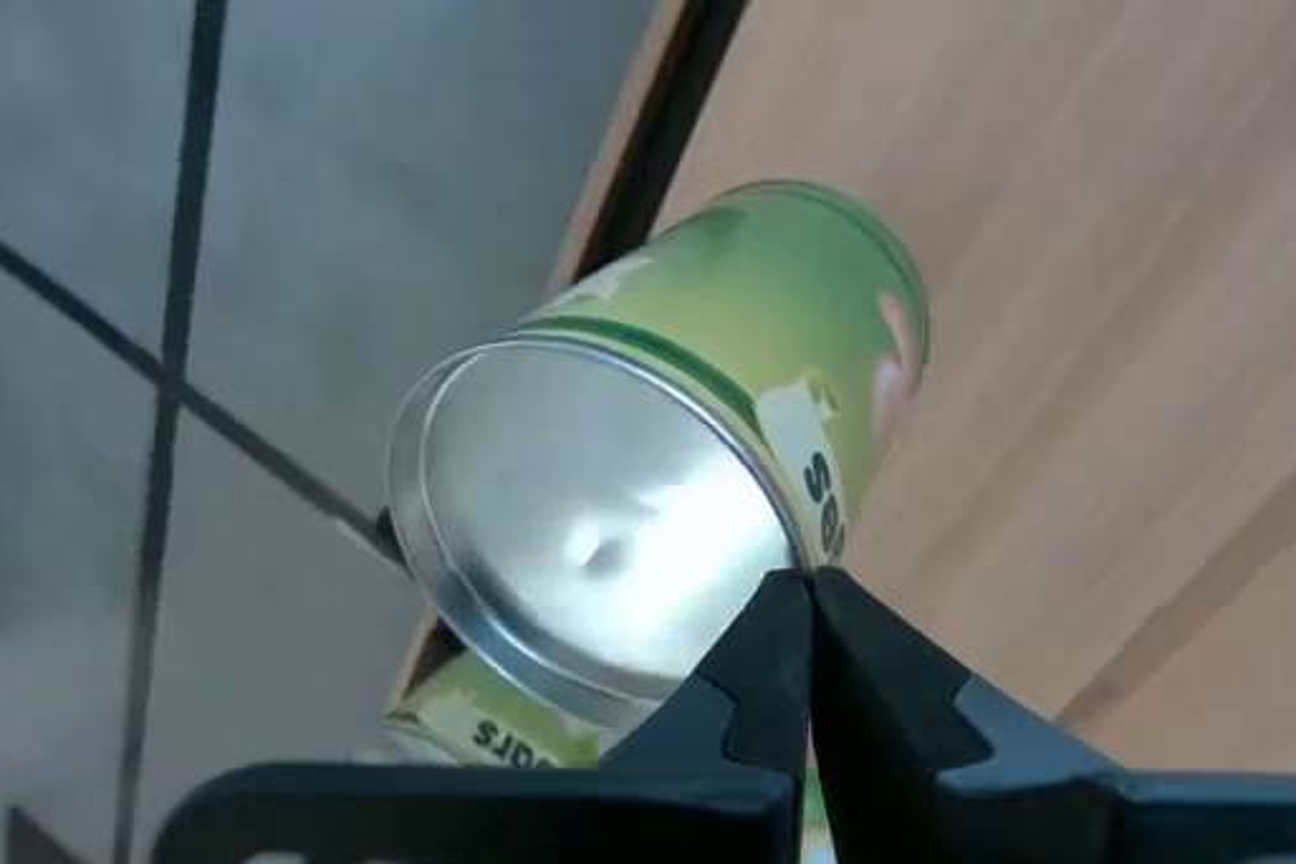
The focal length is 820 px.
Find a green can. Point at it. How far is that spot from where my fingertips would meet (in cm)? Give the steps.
Where the fingertips would meet: at (802, 606), depth ~ 11.0 cm
Green can: at (637, 450), depth ~ 12.1 cm
Ahead = object depth - fingertip depth = 12.1 - 11.0 = 1.1 cm
Right of the fingertips ~ -2.3 cm
Down from the fingertips ~ -2.1 cm
Distance = sqrt(ahead**2 + right**2 + down**2) = sqrt(1.1**2 + (-2.3)**2 + (-2.1)**2) = 3.3 cm
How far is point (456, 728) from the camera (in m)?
0.251
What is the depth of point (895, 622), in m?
0.087
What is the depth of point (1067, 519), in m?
0.248
